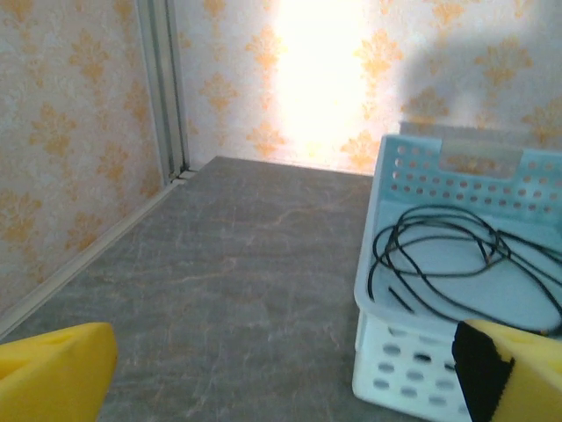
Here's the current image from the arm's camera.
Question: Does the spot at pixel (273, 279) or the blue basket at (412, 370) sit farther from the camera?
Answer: the spot at pixel (273, 279)

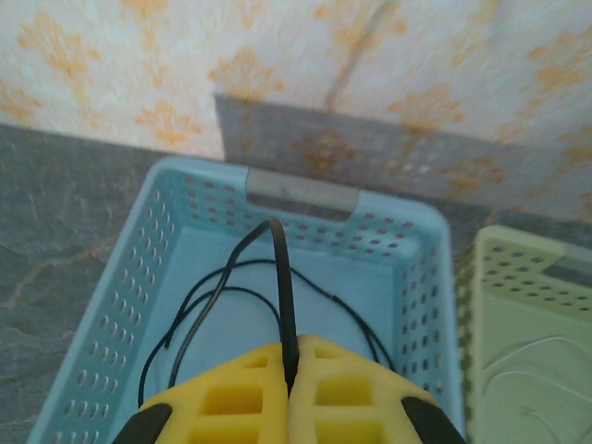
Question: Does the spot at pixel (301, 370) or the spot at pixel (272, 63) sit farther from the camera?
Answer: the spot at pixel (272, 63)

